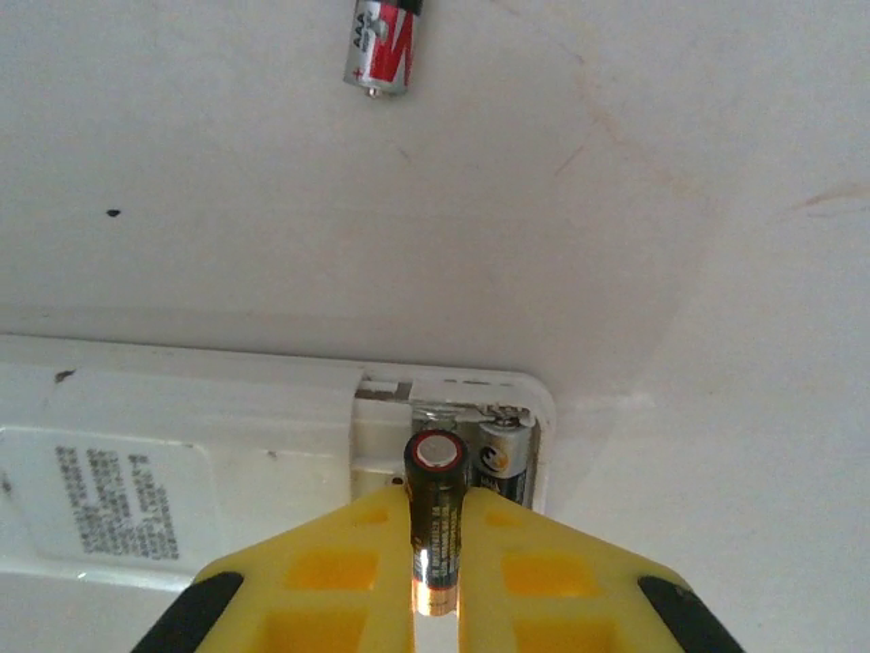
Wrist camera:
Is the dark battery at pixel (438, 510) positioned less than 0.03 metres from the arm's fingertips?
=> Yes.
